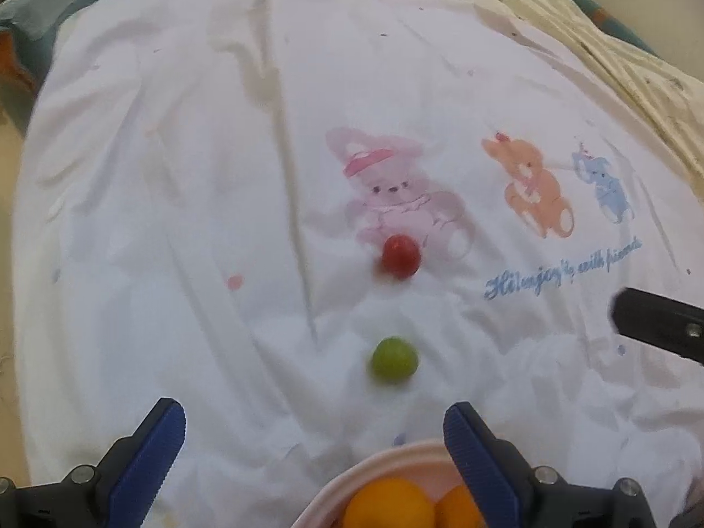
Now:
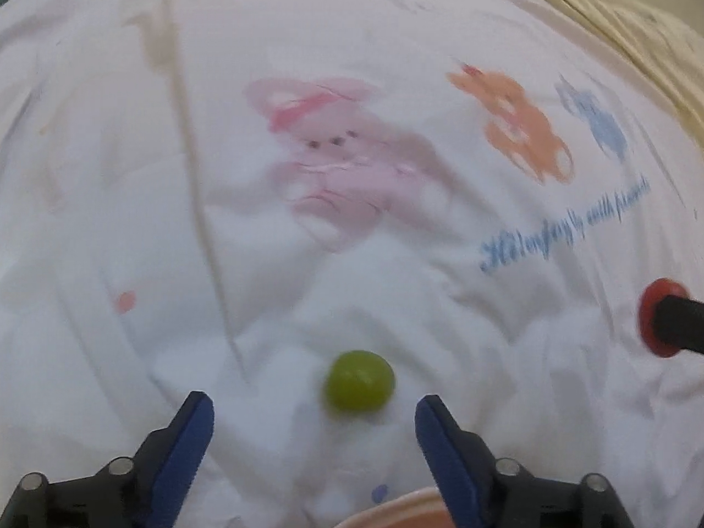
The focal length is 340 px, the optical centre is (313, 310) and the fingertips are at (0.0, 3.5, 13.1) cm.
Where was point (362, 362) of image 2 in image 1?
[397, 347]
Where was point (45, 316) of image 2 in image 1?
[163, 283]
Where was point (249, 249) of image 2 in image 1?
[328, 260]
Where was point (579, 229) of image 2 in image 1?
[569, 276]
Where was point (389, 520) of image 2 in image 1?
[406, 461]
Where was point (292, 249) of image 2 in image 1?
[357, 264]
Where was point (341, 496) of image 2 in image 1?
[373, 438]
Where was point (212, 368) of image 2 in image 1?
[295, 338]
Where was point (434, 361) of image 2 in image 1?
[446, 355]
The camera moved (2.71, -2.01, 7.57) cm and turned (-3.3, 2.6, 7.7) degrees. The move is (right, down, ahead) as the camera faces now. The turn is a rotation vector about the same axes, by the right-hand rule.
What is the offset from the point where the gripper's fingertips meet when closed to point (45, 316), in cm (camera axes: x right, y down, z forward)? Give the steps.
In image 1: (163, 283)
Lens distortion: too large to triangulate
Depth ≈ 14.1 cm
Right of the camera ≈ -14.5 cm
Down from the camera ≈ 0.3 cm
Offset = (right, down, depth) − fingertips = (-14.5, 0.3, 14.1) − (0.0, 3.5, 13.1) = (-14.5, -3.2, 1.0) cm
Would the fingertips close on that exact spot? no
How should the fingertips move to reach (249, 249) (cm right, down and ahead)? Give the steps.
In image 1: (328, 260)
Lens distortion: small
Corrected for the turn = (328, 260) rotated by (3.3, -2.6, -7.7) degrees = (304, 239)
Disparity in x = 304 − 249 = 55 px
Pixels from centre = 304 − 313 = -9 px
Depth = (focal length × move right − pixels from centre × move ahead) ÷ disparity = (340 × 2.71 − (-9) × 7.57) ÷ 55 = (921.4 − (-68.13)) ÷ 55 = 989.53 ÷ 55 = 18.0 cm
Right of the camera = (x − centre x) × depth ÷ focal length = (249 − 313) × 18.0 ÷ 340 = -3.4 cm
Down from the camera = (y − centre y) × depth ÷ focal length = (249 − 310) × 18.0 ÷ 340 = -3.2 cm
Offset = (right, down, depth) − fingertips = (-3.4, -3.2, 18.0) − (0.0, 3.5, 13.1) = (-3.4, -6.7, 4.9) cm
Would the fingertips close on that exact spot? no
